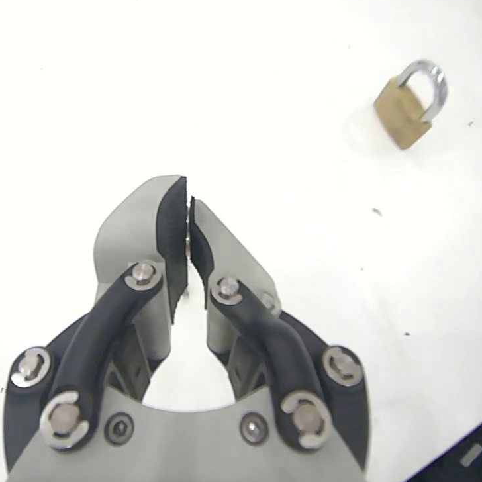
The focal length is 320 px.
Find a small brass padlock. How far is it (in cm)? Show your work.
Position in the image: (404, 118)
Endpoints: (393, 78), (431, 120)
Size in pixels = √((431 - 393)² + (120 - 78)²) = 57 px
True size ≈ 3.9 cm
Depth = focal length × true size / size in pixels = 320 × 3.9 / 57 = 21.9 cm
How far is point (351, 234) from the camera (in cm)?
22.7
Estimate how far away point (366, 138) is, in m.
0.245
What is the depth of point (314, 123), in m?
0.254
